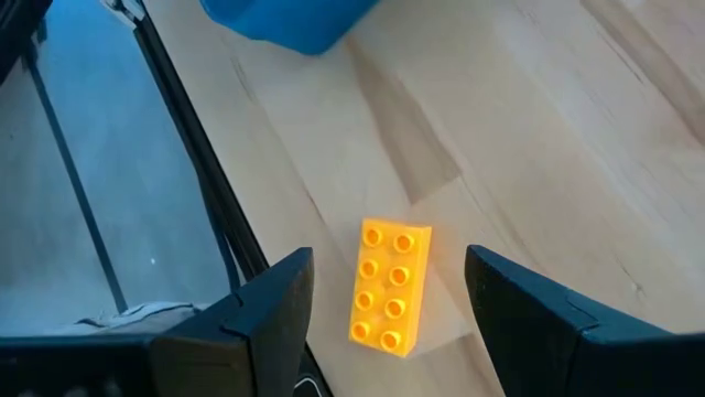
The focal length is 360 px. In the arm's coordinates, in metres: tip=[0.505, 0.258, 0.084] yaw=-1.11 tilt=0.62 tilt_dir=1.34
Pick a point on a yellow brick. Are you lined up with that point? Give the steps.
Yellow brick: pixel (394, 243)
Spot straight below the gripper: (456, 238)
Offset right in the picture ≈ -0.023 m
Offset up in the picture ≈ -0.001 m
Picture right, in the arm's axes = (cos(yaw), sin(yaw)) = (cos(-1.11), sin(-1.11)) = (0.445, -0.896)
Picture up, in the arm's axes = (-sin(yaw), cos(yaw)) = (0.896, 0.445)
Move = offset right × picture right + offset up × picture up = -0.023 × (0.445, -0.896) + (-0.001) × (0.896, 0.445) = (-0.011, 0.020) m
New position = tip + move = (0.505, 0.258) + (-0.011, 0.020) = (0.494, 0.278) m
Distance to move = √((-0.011)² + 0.020²) = 0.023 m
Lined up (within 0.02 m)? 0.023 ≥ 0.02, so no
